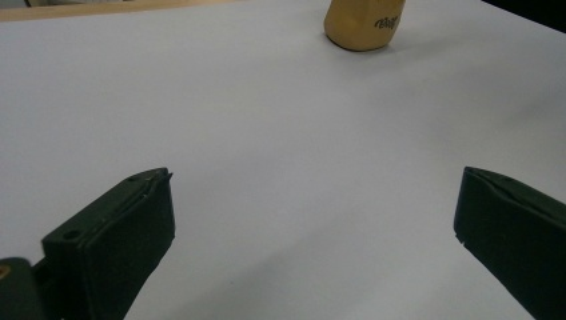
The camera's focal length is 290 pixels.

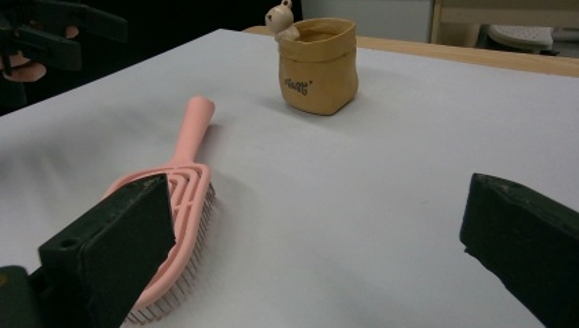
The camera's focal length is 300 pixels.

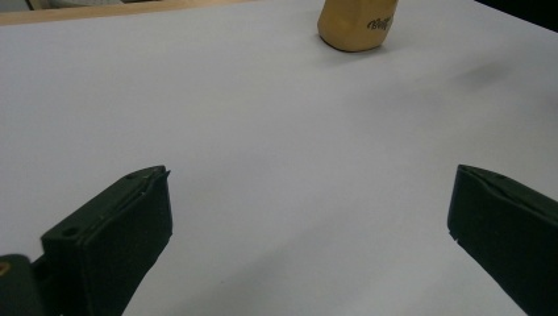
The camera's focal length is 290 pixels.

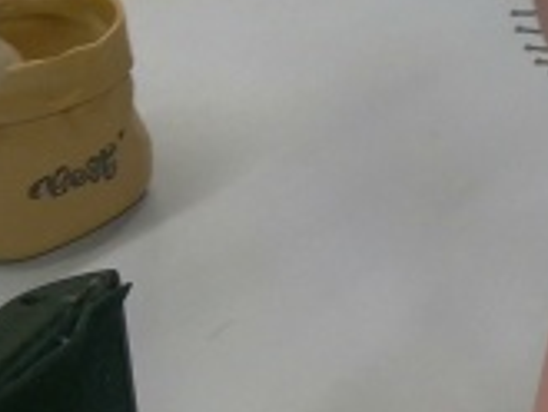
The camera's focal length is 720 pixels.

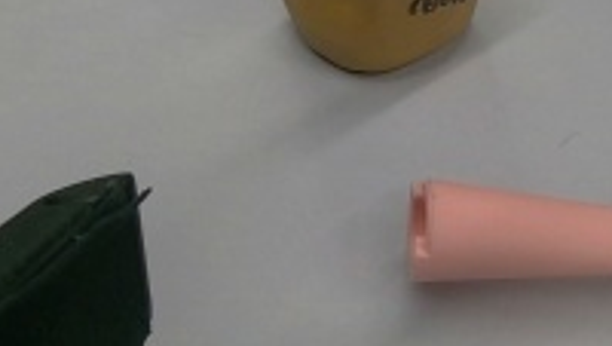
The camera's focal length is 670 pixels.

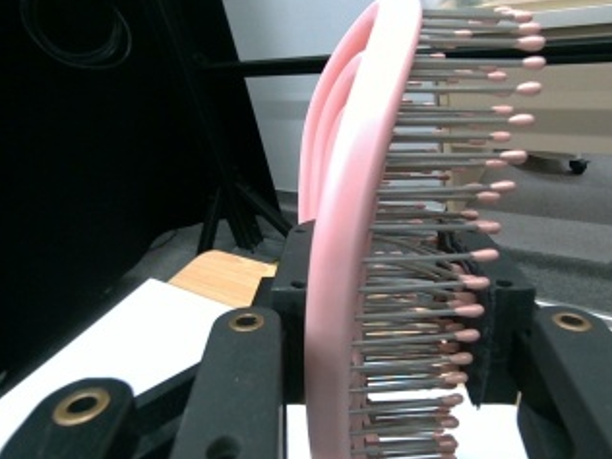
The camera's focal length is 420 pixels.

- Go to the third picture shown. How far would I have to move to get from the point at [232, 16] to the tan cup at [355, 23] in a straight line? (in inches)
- 6.3 inches
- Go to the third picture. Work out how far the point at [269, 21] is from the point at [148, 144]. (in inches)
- 9.8 inches
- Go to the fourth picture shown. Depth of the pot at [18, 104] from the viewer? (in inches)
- 9.7 inches
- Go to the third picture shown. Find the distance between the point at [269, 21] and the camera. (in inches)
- 14.3 inches
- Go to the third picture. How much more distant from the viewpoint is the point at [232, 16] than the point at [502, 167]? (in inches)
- 5.7 inches
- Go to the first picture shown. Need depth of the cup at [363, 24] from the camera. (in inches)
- 11.9 inches
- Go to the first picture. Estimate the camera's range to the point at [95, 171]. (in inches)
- 6.8 inches
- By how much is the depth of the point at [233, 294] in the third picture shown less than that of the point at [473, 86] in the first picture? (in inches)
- 6.7 inches
